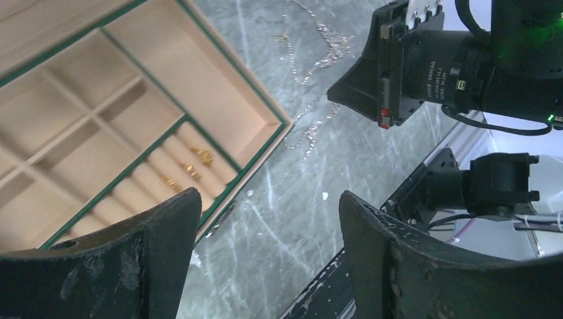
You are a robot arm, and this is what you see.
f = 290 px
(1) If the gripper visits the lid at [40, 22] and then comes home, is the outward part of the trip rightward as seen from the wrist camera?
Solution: no
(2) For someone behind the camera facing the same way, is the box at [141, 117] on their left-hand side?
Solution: yes
